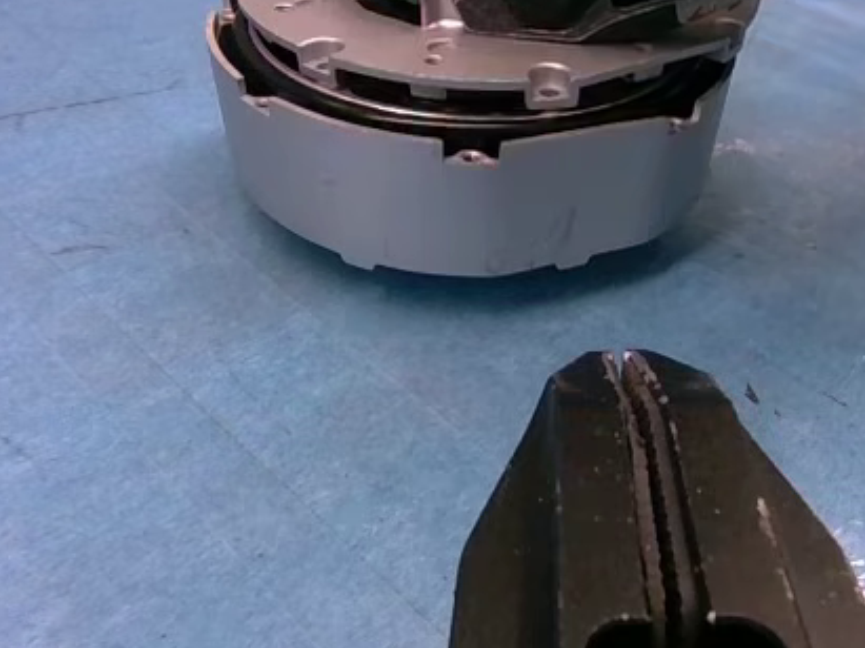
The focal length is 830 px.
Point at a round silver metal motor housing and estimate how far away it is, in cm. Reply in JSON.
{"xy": [409, 142], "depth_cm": 12.1}
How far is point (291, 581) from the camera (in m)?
0.100
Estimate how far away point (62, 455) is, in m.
0.112
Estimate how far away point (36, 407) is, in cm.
11.8
